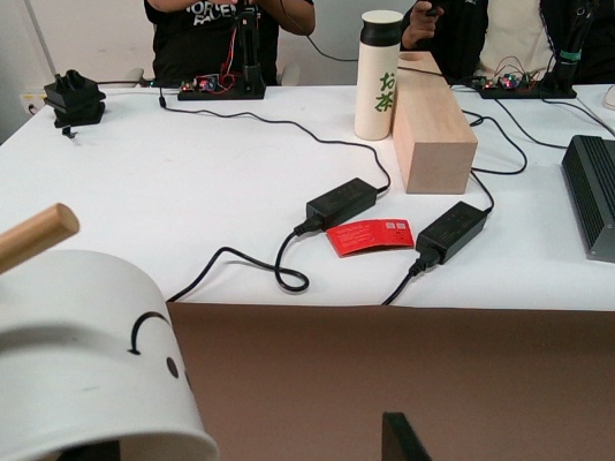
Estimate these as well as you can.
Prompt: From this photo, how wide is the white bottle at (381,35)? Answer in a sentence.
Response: I'd put it at 2.6 inches.

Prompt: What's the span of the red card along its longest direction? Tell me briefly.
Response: Estimated 4.6 inches.

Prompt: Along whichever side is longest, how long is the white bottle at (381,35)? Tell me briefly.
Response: 8.6 inches or so.

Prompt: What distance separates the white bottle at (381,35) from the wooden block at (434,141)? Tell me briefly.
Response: About 8.4 inches.

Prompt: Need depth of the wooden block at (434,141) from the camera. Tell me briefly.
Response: Roughly 26.0 inches from the viewpoint.

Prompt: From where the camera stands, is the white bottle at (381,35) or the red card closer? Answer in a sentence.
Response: The red card is closer.

